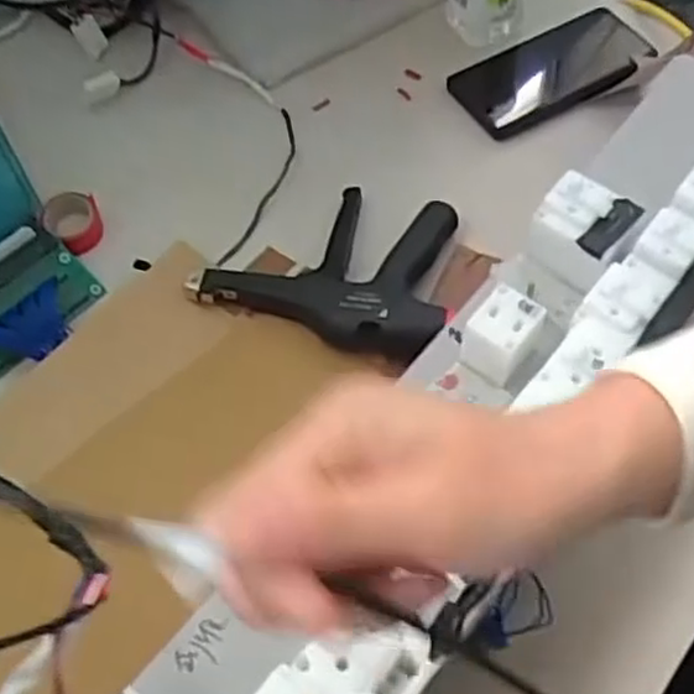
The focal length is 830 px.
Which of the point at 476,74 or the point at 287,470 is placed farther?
the point at 476,74

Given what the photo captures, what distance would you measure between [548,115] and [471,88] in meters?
0.083

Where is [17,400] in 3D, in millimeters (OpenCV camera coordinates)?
(-231, 38, 599)

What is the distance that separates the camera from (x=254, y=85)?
2.254 feet

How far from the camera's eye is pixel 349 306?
54.3 centimetres

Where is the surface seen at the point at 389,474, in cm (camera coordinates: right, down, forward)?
(1.2, 3.4, 22.4)

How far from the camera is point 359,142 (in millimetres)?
661

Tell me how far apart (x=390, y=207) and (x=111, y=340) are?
0.227m

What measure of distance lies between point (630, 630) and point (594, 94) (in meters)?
0.411

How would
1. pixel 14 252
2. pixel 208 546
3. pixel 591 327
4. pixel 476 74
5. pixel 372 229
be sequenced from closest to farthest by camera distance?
pixel 208 546 → pixel 591 327 → pixel 14 252 → pixel 372 229 → pixel 476 74

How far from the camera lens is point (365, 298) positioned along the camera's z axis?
547mm

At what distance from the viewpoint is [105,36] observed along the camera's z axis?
0.732 meters

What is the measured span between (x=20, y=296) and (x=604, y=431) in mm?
453

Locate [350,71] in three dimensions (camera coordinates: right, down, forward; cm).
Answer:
(0.4, -23.3, 70.7)

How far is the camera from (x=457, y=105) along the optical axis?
0.675 meters

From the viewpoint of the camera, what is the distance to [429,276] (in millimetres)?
591

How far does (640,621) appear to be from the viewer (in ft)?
1.642

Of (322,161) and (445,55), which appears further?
(445,55)

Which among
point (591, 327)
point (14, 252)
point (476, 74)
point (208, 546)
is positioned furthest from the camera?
point (476, 74)

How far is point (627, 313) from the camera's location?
0.434 meters

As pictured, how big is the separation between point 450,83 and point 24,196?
0.343 m

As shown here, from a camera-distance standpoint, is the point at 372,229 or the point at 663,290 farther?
the point at 372,229

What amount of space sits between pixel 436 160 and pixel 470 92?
0.359 ft
